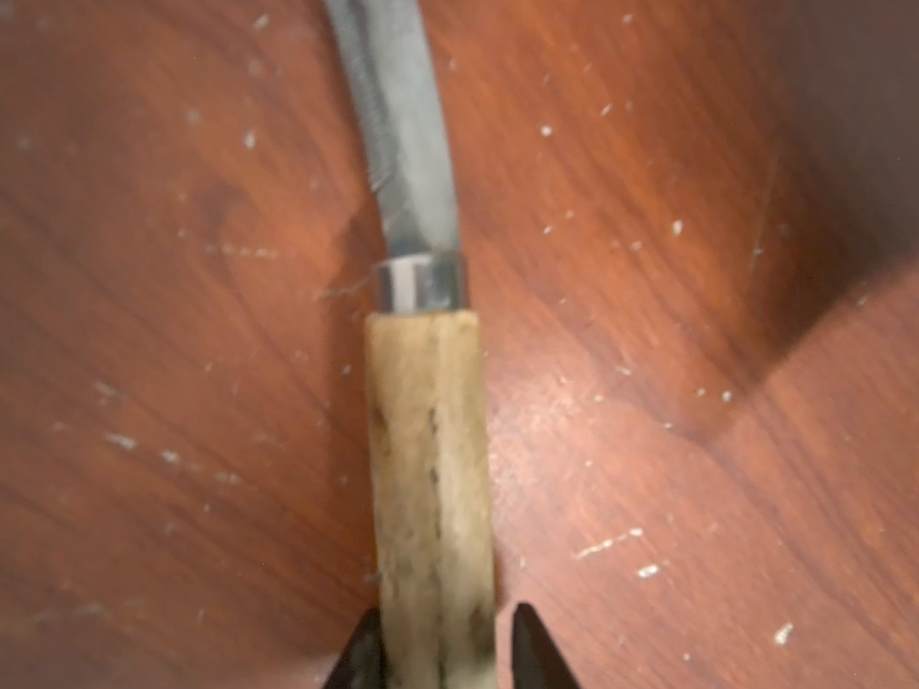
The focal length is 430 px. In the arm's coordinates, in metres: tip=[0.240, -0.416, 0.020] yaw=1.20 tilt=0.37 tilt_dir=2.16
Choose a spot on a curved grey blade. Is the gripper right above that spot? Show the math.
Curved grey blade: pixel (375, 11)
Going straight down, the gripper lands at: (452, 619)
Offset right in the picture ≈ -0.014 m
Offset up in the picture ≈ 0.110 m
Picture right, in the arm's axes = (cos(yaw), sin(yaw)) = (cos(1.20), sin(1.20)) = (0.362, 0.932)
Picture up, in the arm's axes = (-sin(yaw), cos(yaw)) = (-0.932, 0.362)
Move = offset right · picture right + offset up · picture up = -0.014 · (0.362, 0.932) + 0.110 · (-0.932, 0.362) = (-0.108, 0.027) m
Goal = tip + move = (0.240, -0.416) + (-0.108, 0.027) = (0.132, -0.389) m
Distance to move = √((-0.108)² + 0.027²) = 0.111 m
Lined up (within 0.02 m)? 0.111 ≥ 0.02, so no
